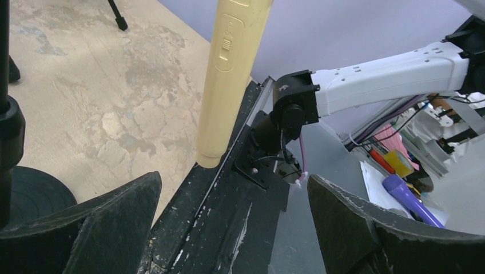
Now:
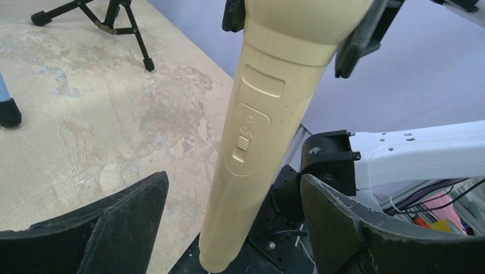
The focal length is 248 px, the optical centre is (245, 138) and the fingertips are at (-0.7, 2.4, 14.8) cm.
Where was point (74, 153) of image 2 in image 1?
[75, 104]
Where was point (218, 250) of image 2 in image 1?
[212, 144]
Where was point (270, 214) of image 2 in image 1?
[250, 149]
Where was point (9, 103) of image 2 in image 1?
[9, 59]
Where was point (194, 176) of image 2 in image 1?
[182, 121]
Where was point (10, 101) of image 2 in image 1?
[9, 58]
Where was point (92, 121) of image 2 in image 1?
[82, 77]
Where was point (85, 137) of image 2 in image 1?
[80, 91]
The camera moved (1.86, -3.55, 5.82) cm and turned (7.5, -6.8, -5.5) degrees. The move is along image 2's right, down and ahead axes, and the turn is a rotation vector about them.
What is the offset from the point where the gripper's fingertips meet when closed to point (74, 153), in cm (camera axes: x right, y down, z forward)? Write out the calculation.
In image 1: (75, 104)
Lens distortion: small
Without the rotation = (75, 104) rotated by (-7.5, 6.8, 5.5) degrees = (119, 124)
Parallax in x = 119 - 74 = 45 px
Pixels from centre = 119 - 245 = -126 px
Depth = (focal length · move right - pixels from centre · move ahead) / parallax = (248 · 1.86 - (-126) · 5.82) / 45 = (461.28 - (-733.32)) / 45 = 1194.6 / 45 = 26.5 cm
Right of the camera ≈ -18.6 cm
Down from the camera ≈ 1.6 cm
Offset = (right, down, depth) - fingertips = (-18.6, 1.6, 26.5) - (-0.7, 2.4, 14.8) = (-17.9, -0.8, 11.7) cm
Between the fingers? no
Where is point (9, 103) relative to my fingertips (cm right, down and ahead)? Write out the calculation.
In image 1: (9, 59)
Lens distortion: small
Without the rotation = (9, 59) rotated by (-7.5, 6.8, 5.5) degrees = (72, 81)
Parallax in x = 72 - 9 = 63 px
Pixels from centre = 72 - 245 = -173 px
Depth = (focal length · move right - pixels from centre · move ahead) / parallax = (248 · 1.86 - (-173) · 5.82) / 63 = (461.28 - (-1006.86)) / 63 = 1468.14 / 63 = 23.3 cm
Right of the camera ≈ -22.5 cm
Down from the camera ≈ -3.3 cm
Offset = (right, down, depth) - fingertips = (-22.5, -3.3, 23.3) - (-0.7, 2.4, 14.8) = (-21.8, -5.7, 8.5) cm
Between the fingers? no
